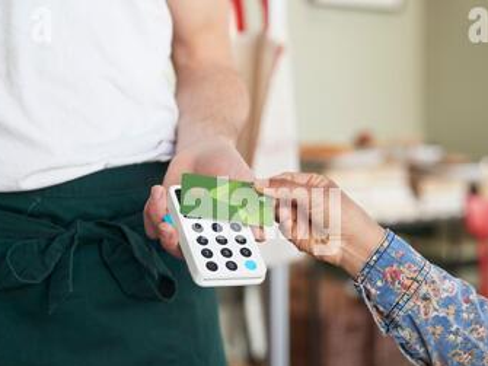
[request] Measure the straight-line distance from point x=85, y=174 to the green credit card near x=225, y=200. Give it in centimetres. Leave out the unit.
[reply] 26.2
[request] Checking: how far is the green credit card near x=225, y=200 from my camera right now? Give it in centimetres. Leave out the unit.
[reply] 118.5
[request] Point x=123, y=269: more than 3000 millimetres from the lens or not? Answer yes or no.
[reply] no
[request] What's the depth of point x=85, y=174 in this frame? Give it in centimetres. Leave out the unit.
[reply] 139.8
